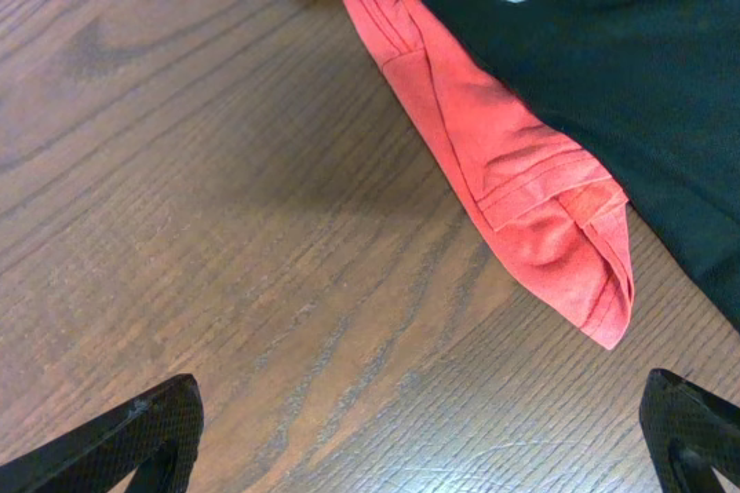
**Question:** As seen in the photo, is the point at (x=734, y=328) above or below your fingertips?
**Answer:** In the photo, the point at (x=734, y=328) is above the fingertips.

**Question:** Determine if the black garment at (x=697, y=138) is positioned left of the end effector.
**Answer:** nope

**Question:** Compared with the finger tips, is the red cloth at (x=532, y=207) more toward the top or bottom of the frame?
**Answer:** The red cloth at (x=532, y=207) is closer to the top edge than the finger tips.

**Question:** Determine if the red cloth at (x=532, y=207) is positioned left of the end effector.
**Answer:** nope

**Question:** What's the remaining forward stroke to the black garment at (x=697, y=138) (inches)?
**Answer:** 6.1 inches from the fingertips.

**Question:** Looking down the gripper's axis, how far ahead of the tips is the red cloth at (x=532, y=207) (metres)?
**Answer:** Estimated 0.132 metres.

